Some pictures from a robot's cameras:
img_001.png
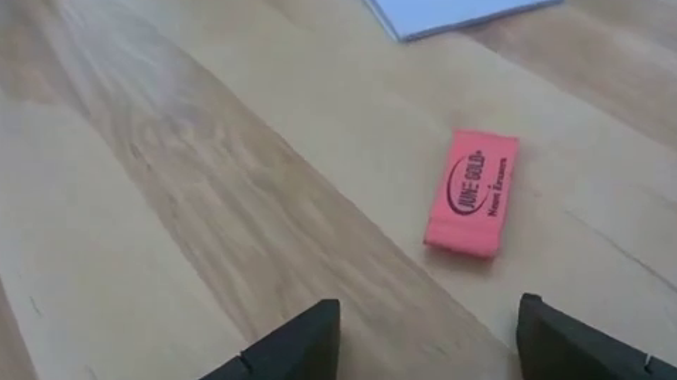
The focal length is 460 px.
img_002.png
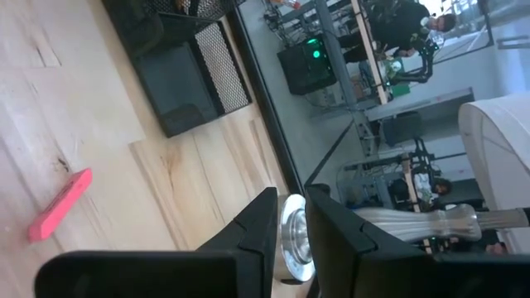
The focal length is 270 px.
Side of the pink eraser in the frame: left.
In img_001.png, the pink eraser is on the right.
